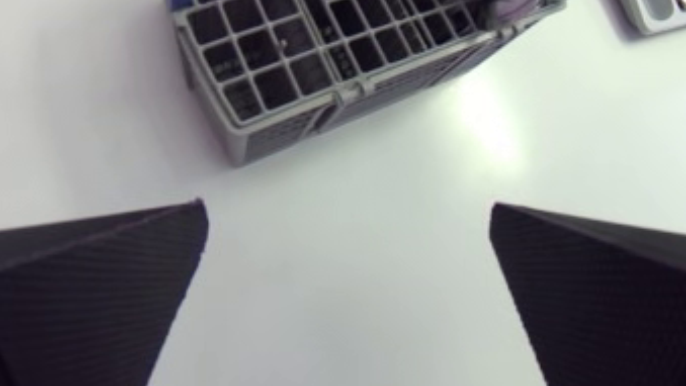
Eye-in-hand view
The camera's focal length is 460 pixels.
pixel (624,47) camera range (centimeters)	41.0
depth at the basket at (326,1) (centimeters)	20.3
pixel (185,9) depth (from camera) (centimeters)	18.3
